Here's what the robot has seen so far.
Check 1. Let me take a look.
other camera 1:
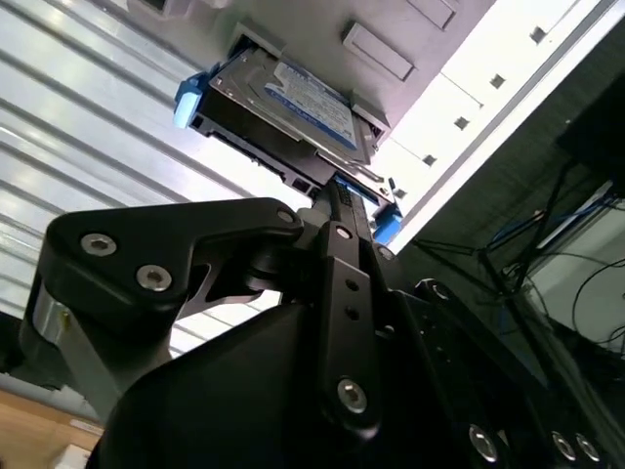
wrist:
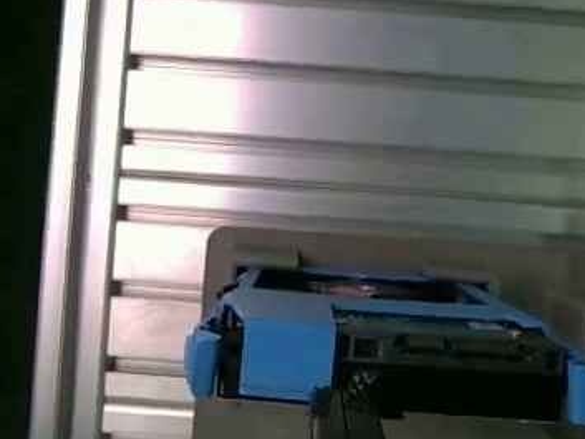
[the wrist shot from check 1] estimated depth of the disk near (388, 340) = 0.193m.
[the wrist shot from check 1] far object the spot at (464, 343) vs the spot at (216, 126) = The spot at (216, 126).
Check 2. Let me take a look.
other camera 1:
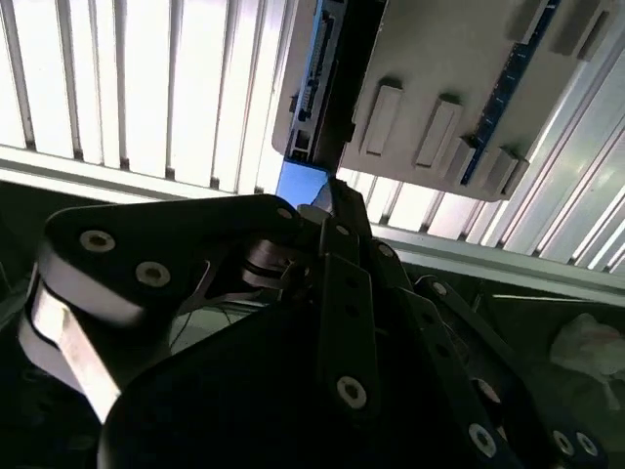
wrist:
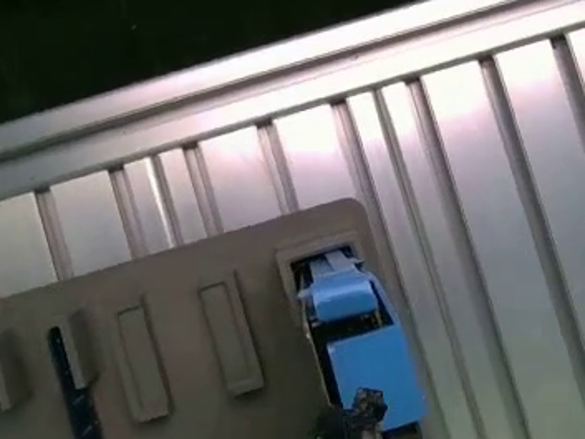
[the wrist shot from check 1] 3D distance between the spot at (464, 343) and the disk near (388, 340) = 0.022m.
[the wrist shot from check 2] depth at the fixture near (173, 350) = 0.328m.
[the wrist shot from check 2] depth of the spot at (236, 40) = 1.136m.
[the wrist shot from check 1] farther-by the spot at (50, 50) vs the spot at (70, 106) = 0.799m.
